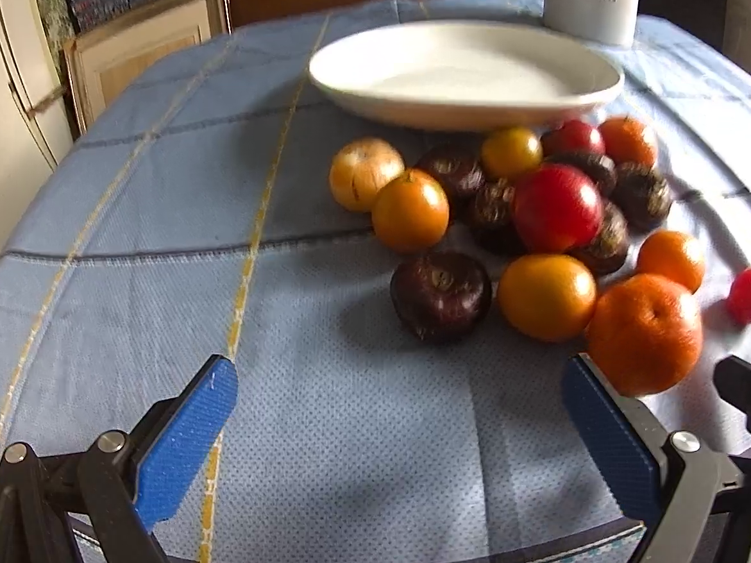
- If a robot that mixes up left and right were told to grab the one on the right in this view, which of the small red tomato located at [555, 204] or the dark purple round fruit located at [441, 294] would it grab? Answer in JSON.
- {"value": "the dark purple round fruit"}
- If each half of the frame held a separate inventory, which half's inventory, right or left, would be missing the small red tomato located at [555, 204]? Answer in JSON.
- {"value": "left"}
